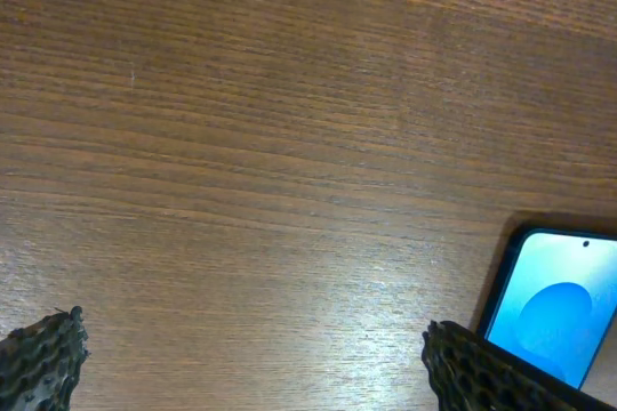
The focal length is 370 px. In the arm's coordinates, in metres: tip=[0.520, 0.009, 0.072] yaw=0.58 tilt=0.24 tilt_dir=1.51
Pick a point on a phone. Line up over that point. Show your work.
Phone: pixel (555, 296)
Where the gripper would land: (233, 231)
Offset right in the image ≈ 0.176 m
Offset up in the image ≈ -0.043 m
Image right, in the arm's axes = (cos(yaw), sin(yaw)) = (cos(0.58), sin(0.58)) = (0.836, 0.548)
Image up, in the arm's axes = (-sin(yaw), cos(yaw)) = (-0.548, 0.836)
Move = offset right × image right + offset up × image up = 0.176 × (0.836, 0.548) + (-0.043) × (-0.548, 0.836) = (0.171, 0.061) m
New position = tip + move = (0.520, 0.009) + (0.171, 0.061) = (0.691, 0.070) m
Length of the move = √(0.171² + 0.061²) = 0.182 m
Lined up to begin with (within 0.02 m)? 0.182 ≥ 0.02, so no
